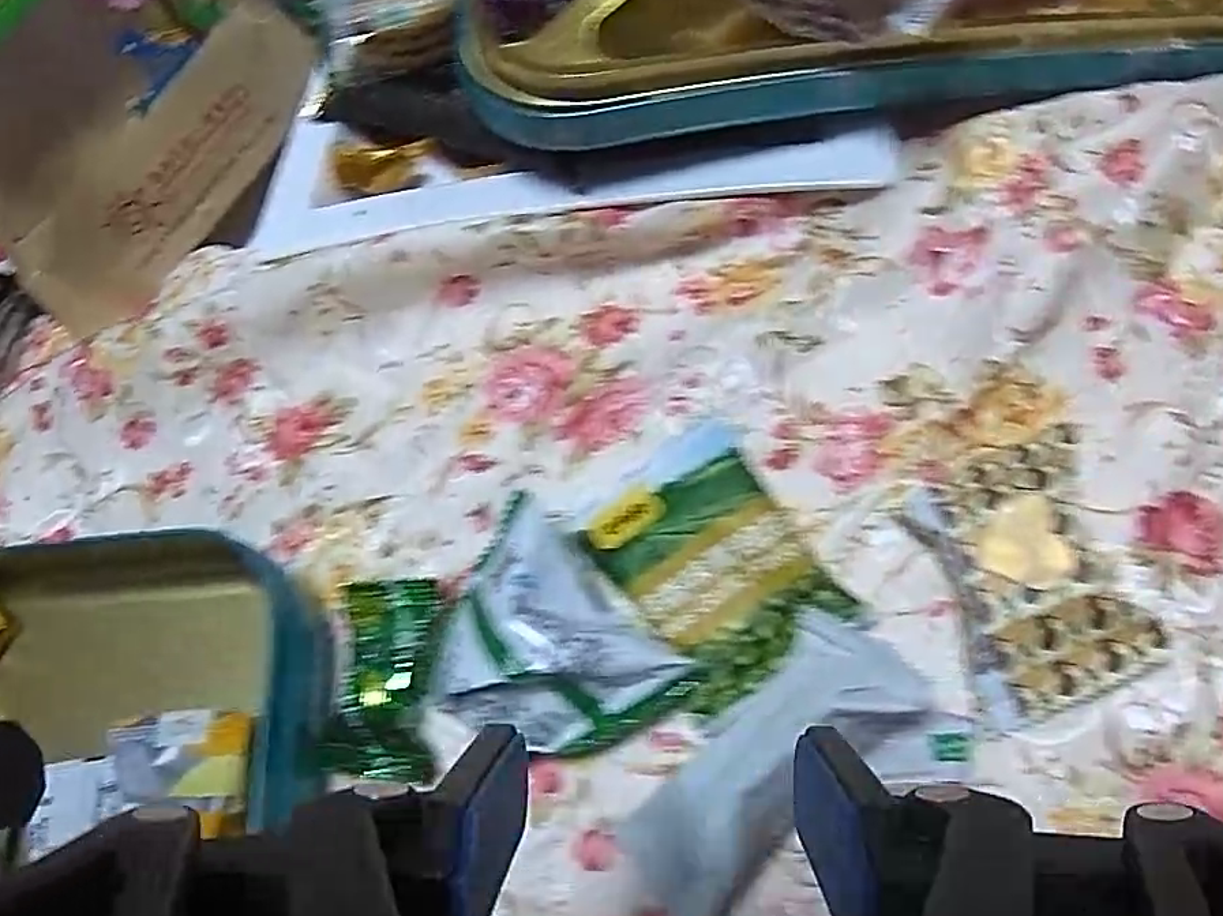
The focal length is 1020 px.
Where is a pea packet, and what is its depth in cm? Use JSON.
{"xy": [712, 562], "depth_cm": 26.4}
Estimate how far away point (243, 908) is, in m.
0.08
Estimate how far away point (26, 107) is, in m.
0.31
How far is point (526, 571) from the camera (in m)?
0.25
